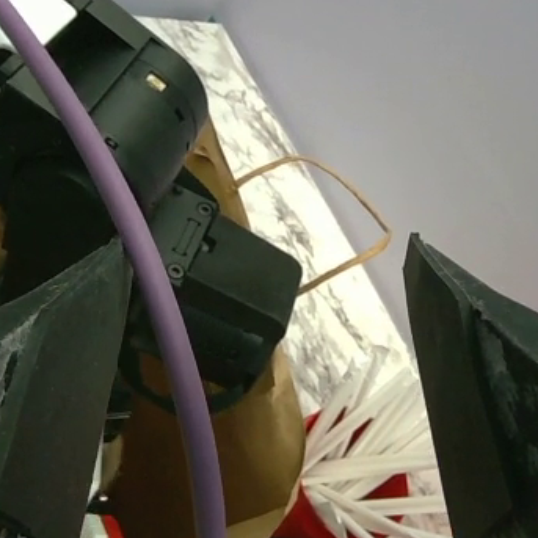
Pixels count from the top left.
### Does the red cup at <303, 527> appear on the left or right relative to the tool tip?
right

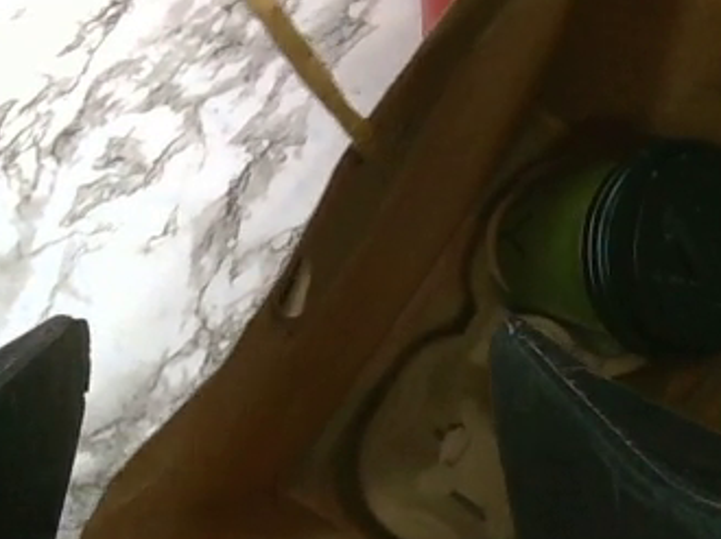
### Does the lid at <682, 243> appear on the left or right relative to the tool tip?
right

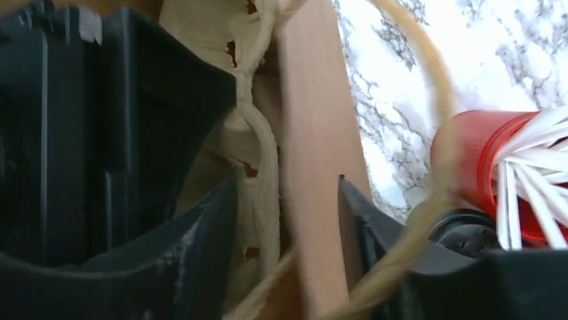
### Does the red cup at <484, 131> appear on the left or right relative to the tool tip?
right

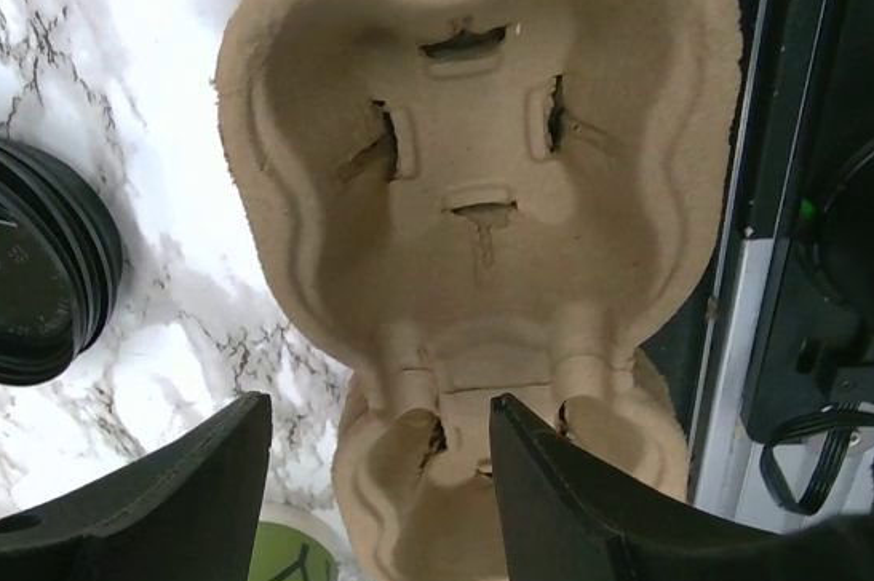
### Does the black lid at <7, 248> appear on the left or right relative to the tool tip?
left

